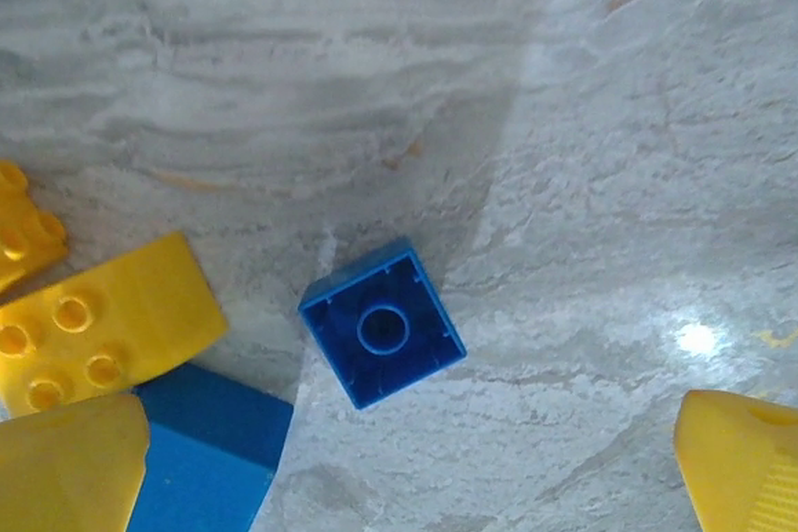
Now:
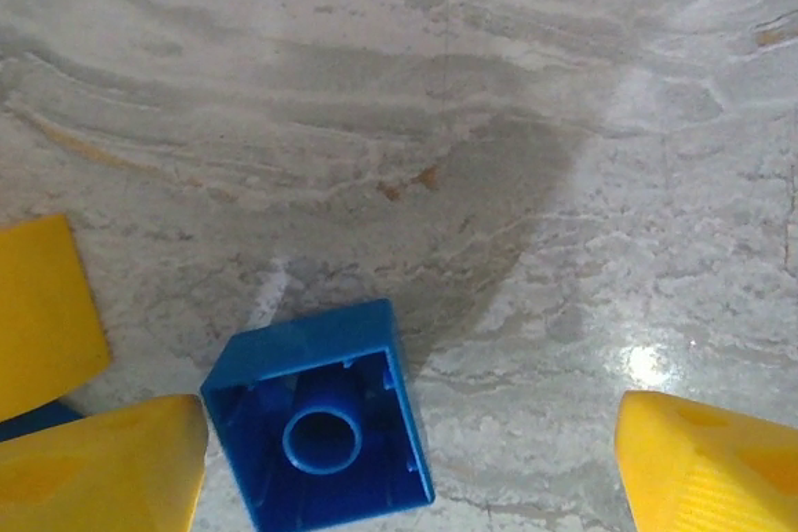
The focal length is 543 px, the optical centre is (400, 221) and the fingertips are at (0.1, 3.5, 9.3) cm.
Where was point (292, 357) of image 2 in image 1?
[352, 279]
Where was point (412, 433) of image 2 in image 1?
[441, 311]
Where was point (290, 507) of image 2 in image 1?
[372, 382]
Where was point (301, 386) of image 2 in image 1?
[361, 301]
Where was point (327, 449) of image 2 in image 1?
[388, 336]
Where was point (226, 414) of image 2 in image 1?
[318, 323]
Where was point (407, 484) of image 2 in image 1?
[445, 348]
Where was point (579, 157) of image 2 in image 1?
[511, 112]
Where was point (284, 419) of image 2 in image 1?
[355, 322]
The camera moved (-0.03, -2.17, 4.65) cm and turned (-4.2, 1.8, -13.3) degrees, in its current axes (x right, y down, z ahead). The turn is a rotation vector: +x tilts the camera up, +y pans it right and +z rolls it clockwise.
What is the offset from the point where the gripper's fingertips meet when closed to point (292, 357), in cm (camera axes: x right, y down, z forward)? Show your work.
Match in image 1: (352, 279)
Lens distortion: small
Corrected for the turn = (352, 279) rotated by (4.2, -1.8, 13.3) degrees = (328, 225)
Parallax in y = 225 - 357 = -132 px
Pixels from centre = 225 - 221 = 4 px
Depth = (focal length × move down - pixels from centre × move ahead) / parallax = (543 × (-2.17) - 4 × 4.65) / (-132) = (-1178.31 - 18.6) / (-132) = -1196.91 / (-132) = 9.1 cm
Right of the camera = (x - centre x) × depth / focal length = (292 - 400) × 9.1 / 543 = -1.8 cm
Down from the camera = (y - centre y) × depth / focal length = (357 - 221) × 9.1 / 543 = 2.3 cm
From the fingertips = (right, down, depth) - fingertips = (-1.8, 2.3, 9.1) - (0.1, 3.5, 9.3) = (-1.9, -1.2, -0.2) cm
Would closing now pinch that exact spot? maybe
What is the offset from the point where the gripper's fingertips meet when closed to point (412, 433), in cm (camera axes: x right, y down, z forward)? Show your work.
Match in image 1: (441, 311)
Lens distortion: small
Corrected for the turn = (441, 311) rotated by (4.2, -1.8, 13.3) degrees = (407, 276)
Parallax in y = 276 - 433 = -157 px
Pixels from centre = 276 - 221 = 55 px
Depth = (focal length × move down - pixels from centre × move ahead) / parallax = (543 × (-2.17) - 55 × 4.65) / (-157) = (-1178.31 - 255.75) / (-157) = -1434.06 / (-157) = 9.1 cm
Right of the camera = (x - centre x) × depth / focal length = (412 - 400) × 9.1 / 543 = 0.2 cm
Down from the camera = (y - centre y) × depth / focal length = (433 - 221) × 9.1 / 543 = 3.6 cm
From the fingertips = (right, down, depth) - fingertips = (0.2, 3.6, 9.1) - (0.1, 3.5, 9.3) = (0.1, 0.1, -0.2) cm
Would closing now pinch that exact spot? yes
